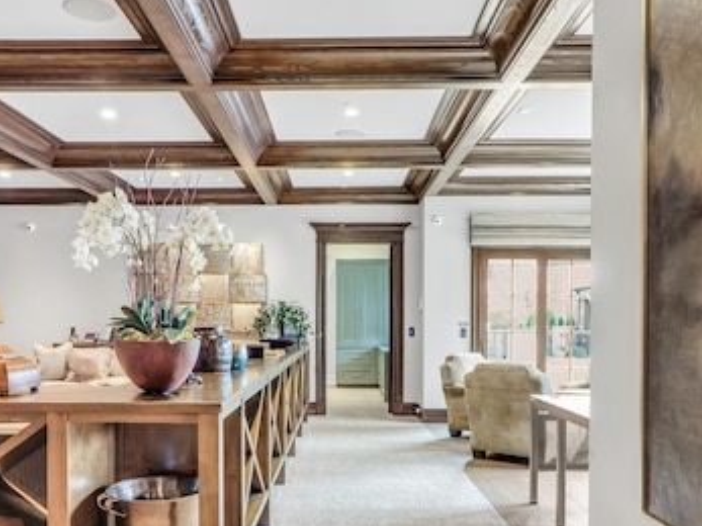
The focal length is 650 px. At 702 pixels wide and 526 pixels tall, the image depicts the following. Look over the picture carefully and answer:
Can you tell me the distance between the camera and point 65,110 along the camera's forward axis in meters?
4.88

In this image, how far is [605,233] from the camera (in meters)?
2.27

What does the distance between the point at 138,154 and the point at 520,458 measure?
13.9 feet

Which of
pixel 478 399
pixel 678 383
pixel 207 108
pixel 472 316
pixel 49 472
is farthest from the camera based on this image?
pixel 472 316

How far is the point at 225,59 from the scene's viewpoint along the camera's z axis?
148 inches

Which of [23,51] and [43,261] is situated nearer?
[23,51]

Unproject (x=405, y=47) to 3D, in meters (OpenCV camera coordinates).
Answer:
(0.30, -1.19, 3.73)

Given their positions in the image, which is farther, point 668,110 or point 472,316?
point 472,316

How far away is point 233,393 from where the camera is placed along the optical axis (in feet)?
7.68

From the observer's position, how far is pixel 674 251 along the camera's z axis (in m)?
1.71

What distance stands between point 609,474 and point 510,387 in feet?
8.94

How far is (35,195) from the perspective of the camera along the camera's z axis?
299 inches

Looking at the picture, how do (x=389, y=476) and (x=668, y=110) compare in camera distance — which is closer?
(x=668, y=110)

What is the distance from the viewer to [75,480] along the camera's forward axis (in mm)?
2126

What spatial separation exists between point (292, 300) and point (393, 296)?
1214mm

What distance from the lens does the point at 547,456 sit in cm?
482

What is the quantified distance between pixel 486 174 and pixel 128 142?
345 centimetres

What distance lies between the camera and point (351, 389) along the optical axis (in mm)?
10790

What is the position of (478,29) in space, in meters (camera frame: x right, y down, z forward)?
(0.68, -1.24, 3.59)

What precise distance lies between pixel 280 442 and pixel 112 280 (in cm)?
438

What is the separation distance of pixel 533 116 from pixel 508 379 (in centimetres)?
199

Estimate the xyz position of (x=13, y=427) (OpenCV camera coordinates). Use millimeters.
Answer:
(-1239, 607, 2321)

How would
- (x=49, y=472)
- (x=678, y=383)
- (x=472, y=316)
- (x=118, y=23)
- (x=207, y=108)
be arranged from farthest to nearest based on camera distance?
(x=472, y=316)
(x=207, y=108)
(x=118, y=23)
(x=49, y=472)
(x=678, y=383)
